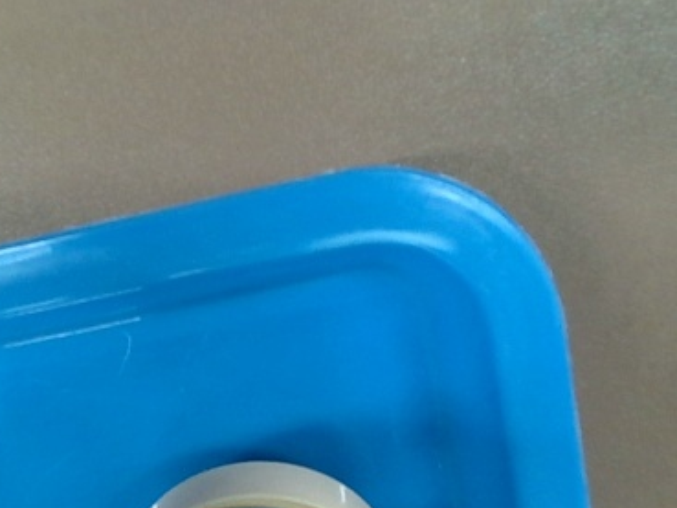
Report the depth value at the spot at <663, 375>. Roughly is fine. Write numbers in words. seventeen centimetres
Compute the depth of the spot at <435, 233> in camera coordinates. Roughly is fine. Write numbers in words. thirteen centimetres
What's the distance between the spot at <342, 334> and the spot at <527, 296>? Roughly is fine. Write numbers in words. five centimetres
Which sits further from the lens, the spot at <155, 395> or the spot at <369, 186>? the spot at <155, 395>
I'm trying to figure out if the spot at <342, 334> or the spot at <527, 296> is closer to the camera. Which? the spot at <527, 296>
